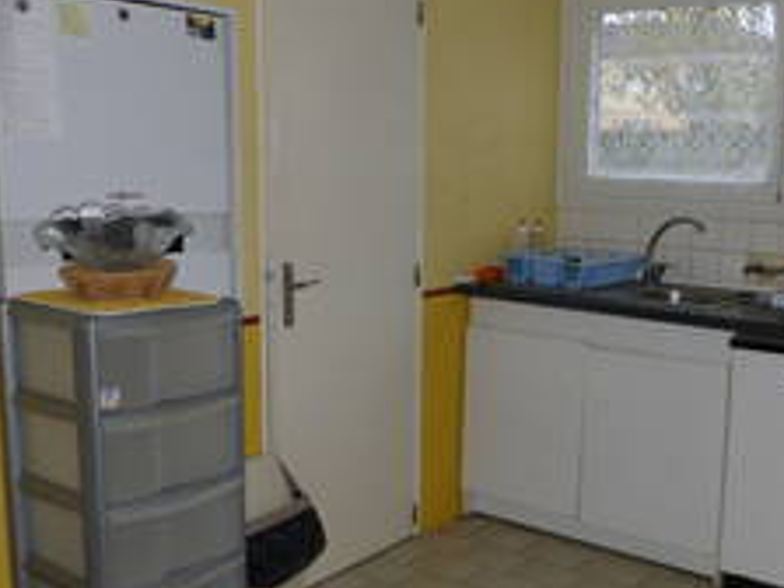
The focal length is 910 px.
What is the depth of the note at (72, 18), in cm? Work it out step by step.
Opposite edges: (73, 0), (73, 36)
Physical size ≈ 7.8 cm
Apparent size = 36 − 0 = 36 px
Depth = focal length × physical size ÷ apparent size = 910 × 7.8 ÷ 36 = 197.2 cm
